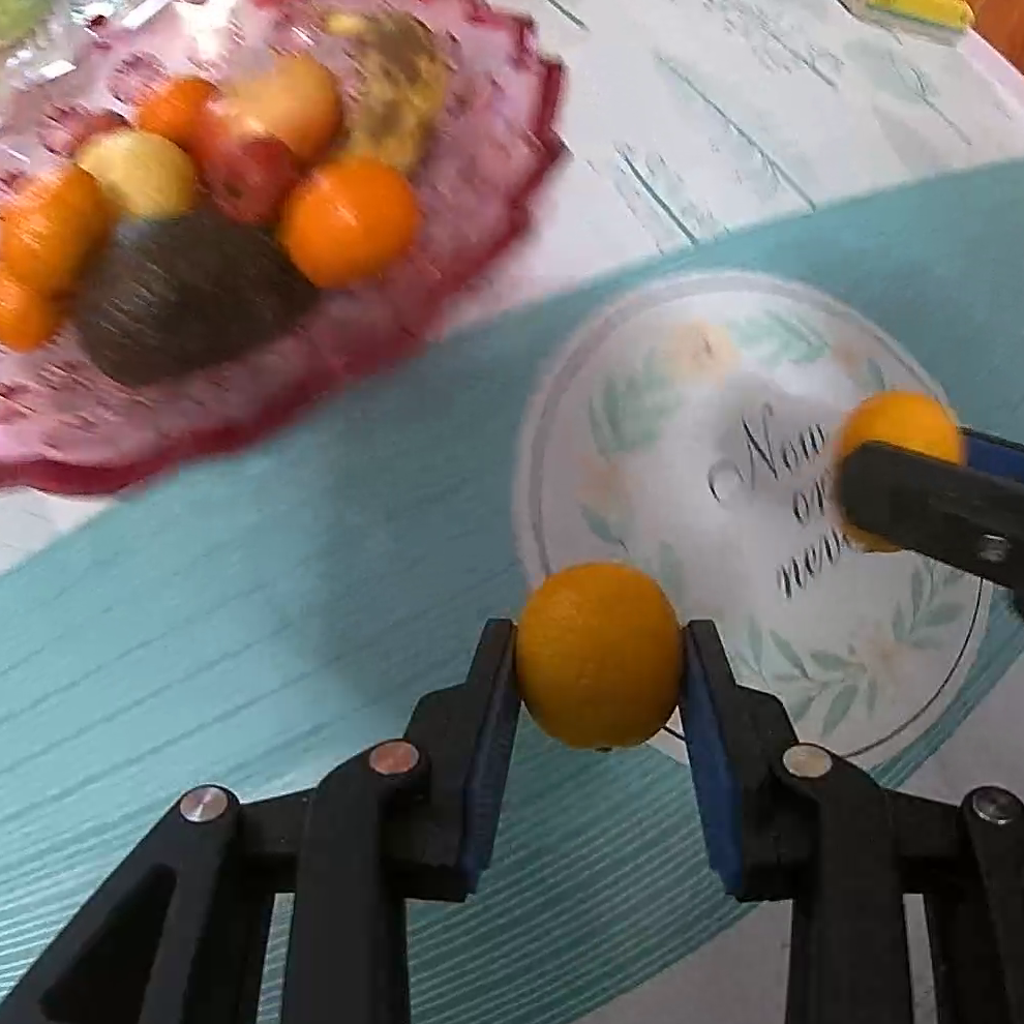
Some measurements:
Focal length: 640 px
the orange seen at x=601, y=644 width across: 0.030 meters
